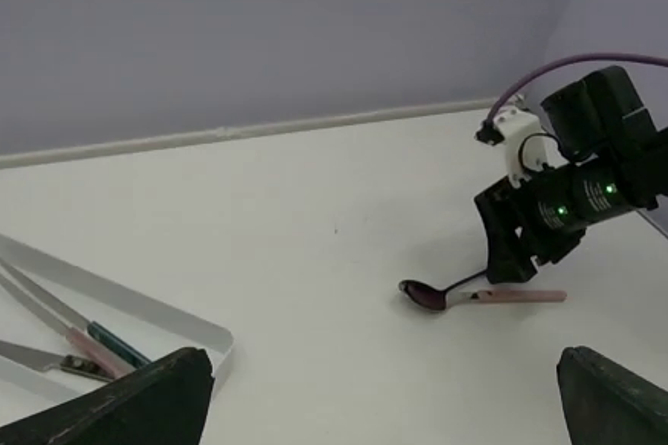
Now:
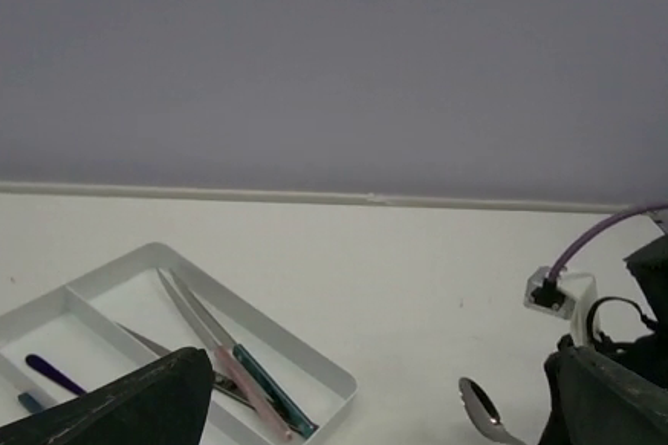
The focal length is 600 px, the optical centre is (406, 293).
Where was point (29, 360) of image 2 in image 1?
out of view
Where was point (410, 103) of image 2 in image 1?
[238, 19]
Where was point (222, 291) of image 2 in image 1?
[61, 266]
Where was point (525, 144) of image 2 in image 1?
[374, 48]
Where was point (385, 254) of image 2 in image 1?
[246, 191]
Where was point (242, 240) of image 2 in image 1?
[78, 205]
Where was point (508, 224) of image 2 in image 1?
[373, 136]
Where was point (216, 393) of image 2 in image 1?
[78, 380]
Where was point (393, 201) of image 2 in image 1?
[245, 132]
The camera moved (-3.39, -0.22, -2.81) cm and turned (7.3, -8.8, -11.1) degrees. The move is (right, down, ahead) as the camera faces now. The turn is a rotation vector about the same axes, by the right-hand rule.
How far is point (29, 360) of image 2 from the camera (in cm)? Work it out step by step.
Match in image 1: out of view, so can't triangulate
Depth by eye: about 49.5 cm
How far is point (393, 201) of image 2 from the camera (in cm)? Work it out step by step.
Match in image 1: (245, 132)
Lens distortion: small
Without the rotation = (245, 132) rotated by (-7.3, 8.8, 11.1) degrees = (368, 197)
Parallax in x = 368 - 393 = -25 px
Pixels from centre = 368 - 406 = -38 px
Depth = (focal length * move right - pixels from centre * move ahead) / parallax = (600 * (-3.39) - (-38) * (-2.81)) / (-25) = (-2034 - 106.78) / (-25) = -2140.78 / (-25) = 85.6 cm
